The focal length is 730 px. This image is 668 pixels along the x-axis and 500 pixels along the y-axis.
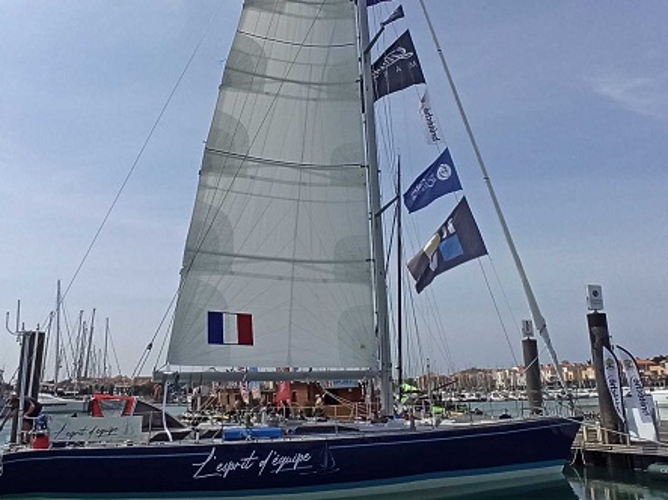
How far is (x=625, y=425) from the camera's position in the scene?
2670 cm

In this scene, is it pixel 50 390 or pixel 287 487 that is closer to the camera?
pixel 287 487

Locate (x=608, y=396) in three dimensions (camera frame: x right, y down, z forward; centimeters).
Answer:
(955, 493, 2685)

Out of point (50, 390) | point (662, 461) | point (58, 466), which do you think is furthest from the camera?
point (50, 390)

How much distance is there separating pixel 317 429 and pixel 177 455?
11.3 ft

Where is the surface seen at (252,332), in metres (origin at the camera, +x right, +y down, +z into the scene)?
(-2.06, 1.95, 18.90)

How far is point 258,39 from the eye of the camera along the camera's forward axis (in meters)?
19.8

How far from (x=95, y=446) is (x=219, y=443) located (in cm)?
285

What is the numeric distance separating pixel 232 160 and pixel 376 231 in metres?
4.24

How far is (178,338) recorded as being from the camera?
18633 millimetres

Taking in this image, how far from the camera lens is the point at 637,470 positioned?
24968mm

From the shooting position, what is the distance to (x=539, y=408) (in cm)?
2843

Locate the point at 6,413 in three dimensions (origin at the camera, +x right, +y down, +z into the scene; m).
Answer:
(-8.91, 4.31, 20.68)

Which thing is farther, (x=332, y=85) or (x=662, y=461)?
(x=662, y=461)

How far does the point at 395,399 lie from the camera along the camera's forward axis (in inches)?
838

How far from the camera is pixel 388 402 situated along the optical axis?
1960 cm

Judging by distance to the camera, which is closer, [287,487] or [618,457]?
[287,487]

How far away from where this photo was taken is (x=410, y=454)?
1859cm

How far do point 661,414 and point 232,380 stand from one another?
46.8 m

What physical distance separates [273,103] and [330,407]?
826 centimetres

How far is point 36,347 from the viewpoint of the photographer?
20.9 metres

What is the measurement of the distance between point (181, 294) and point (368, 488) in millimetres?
6540

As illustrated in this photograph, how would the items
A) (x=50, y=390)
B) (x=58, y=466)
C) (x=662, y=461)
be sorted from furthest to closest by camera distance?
(x=50, y=390)
(x=662, y=461)
(x=58, y=466)
